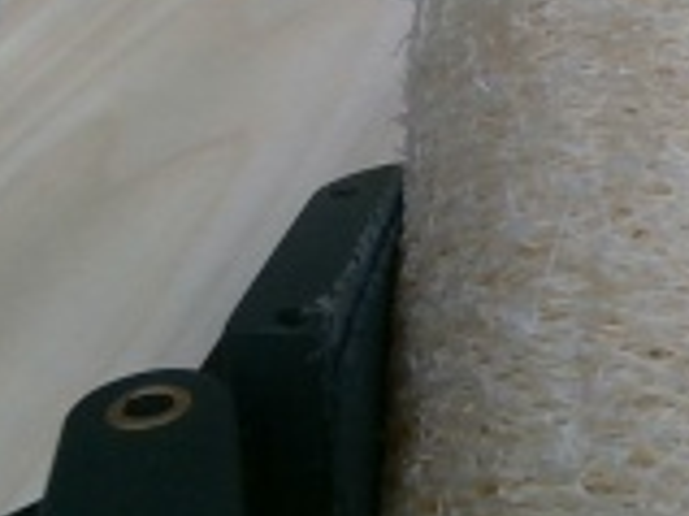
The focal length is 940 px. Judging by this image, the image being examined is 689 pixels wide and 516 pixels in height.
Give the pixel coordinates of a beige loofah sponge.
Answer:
(656, 288)

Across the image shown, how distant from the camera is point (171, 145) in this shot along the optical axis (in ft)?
0.549

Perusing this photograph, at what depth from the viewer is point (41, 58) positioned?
17.9cm

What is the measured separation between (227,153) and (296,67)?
0.065 ft

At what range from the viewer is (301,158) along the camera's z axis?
0.162 meters

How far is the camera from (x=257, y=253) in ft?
0.512

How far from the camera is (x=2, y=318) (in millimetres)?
160

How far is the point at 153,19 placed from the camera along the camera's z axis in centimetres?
17.9

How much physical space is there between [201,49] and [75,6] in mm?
26

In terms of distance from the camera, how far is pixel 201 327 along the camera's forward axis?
153 mm

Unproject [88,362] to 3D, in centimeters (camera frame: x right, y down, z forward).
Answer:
(-3.7, 1.5, 15.4)

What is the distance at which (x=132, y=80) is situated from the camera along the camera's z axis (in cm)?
17.4

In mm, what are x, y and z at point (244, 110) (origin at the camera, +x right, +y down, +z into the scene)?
(-16, -26, 168)
